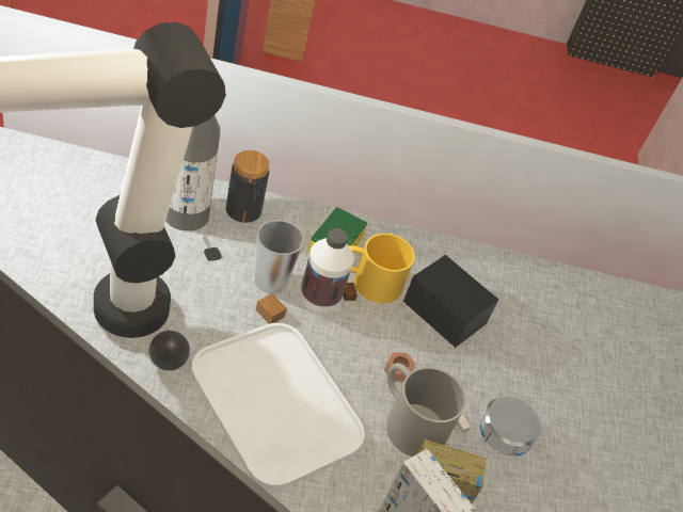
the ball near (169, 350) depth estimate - 122 centimeters
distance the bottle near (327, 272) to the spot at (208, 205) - 25 centimeters
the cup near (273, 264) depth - 133 centimeters
